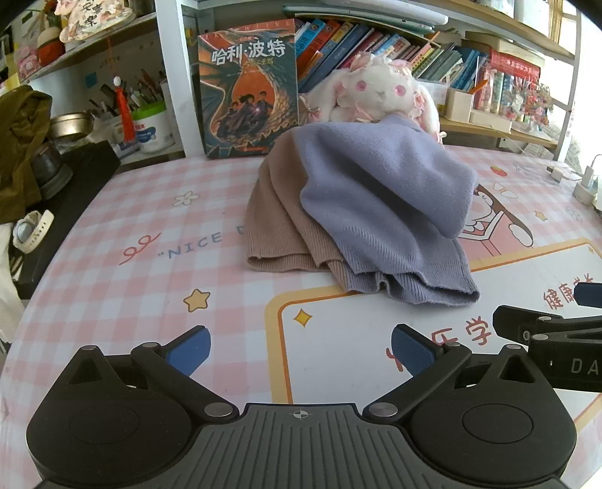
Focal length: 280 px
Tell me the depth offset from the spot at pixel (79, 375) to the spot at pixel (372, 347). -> about 13.6 cm
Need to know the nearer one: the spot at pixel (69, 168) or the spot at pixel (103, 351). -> the spot at pixel (103, 351)
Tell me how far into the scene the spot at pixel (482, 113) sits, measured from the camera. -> about 48.1 cm
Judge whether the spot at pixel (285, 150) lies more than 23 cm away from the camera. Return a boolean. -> true
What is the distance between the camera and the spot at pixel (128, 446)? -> about 4.1 cm
